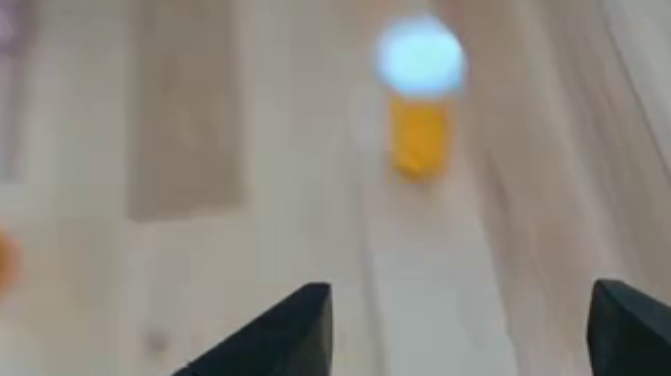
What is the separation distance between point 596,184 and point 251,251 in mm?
135

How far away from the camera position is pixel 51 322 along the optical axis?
249mm

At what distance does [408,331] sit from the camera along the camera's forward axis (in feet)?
0.77

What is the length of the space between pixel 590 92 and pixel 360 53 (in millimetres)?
100

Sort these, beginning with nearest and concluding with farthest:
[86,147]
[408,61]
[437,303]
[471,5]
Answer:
[408,61] < [437,303] < [86,147] < [471,5]

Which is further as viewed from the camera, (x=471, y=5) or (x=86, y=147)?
(x=471, y=5)

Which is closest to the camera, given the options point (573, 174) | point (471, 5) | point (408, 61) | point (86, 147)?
point (408, 61)

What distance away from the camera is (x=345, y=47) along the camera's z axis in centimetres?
30.0

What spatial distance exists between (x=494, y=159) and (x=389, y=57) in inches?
2.86

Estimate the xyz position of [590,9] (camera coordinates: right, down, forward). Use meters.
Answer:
(0.116, -0.082, 0.299)

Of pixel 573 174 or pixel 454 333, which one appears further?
pixel 573 174

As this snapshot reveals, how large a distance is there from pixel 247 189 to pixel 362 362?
82mm

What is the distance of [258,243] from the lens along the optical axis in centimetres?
25.6

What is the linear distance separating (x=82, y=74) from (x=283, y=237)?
0.400 ft

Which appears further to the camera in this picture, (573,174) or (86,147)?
(86,147)

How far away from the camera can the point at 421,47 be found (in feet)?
0.71

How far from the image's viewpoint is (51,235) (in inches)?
10.49

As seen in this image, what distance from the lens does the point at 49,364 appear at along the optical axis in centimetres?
24.1

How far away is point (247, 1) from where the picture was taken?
1.043 ft

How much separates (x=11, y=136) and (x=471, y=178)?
18.9 centimetres

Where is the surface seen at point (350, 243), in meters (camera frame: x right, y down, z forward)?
(0.006, 0.021, 0.253)

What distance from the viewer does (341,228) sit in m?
0.26

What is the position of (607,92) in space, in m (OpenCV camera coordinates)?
(0.115, -0.040, 0.276)
